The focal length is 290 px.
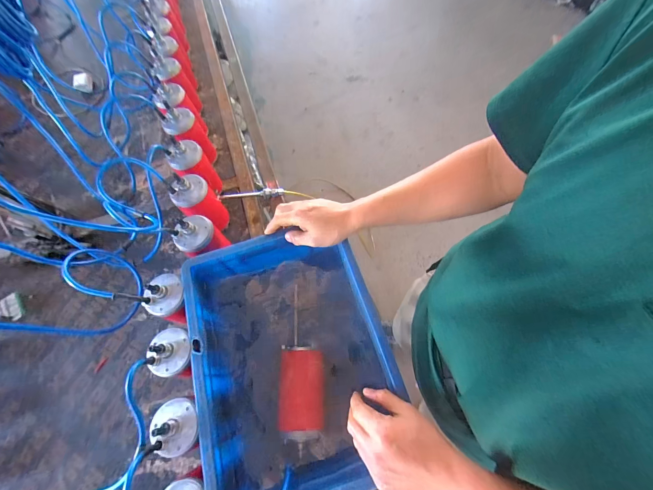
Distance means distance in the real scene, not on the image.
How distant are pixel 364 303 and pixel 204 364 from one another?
268mm

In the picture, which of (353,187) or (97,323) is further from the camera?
(353,187)

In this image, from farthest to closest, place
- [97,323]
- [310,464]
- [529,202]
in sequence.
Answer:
[97,323], [310,464], [529,202]

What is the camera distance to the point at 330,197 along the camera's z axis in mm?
1520

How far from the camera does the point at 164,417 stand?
1.386ft

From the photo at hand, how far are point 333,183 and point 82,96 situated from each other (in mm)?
1036

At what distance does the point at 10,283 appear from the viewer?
0.656m

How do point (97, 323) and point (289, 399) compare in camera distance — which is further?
point (97, 323)

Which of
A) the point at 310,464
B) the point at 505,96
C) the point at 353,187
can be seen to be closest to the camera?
the point at 505,96

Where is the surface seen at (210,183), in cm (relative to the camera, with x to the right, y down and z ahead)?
(-28.2, -15.1, 71.3)

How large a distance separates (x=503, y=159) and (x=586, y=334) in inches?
10.45

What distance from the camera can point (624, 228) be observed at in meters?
0.179

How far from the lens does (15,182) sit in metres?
0.781

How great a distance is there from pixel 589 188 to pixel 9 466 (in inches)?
36.10

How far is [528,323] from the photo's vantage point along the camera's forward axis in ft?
0.801

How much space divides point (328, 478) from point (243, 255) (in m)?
0.374

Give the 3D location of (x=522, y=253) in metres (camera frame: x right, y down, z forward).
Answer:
(0.168, 0.007, 0.251)

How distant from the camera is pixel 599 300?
18.6cm

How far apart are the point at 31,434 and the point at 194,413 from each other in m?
0.384

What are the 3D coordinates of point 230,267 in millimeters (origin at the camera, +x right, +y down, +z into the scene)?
(-188, 43, 569)

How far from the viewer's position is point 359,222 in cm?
47.0

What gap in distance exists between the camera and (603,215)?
190 mm

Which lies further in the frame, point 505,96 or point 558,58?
point 505,96
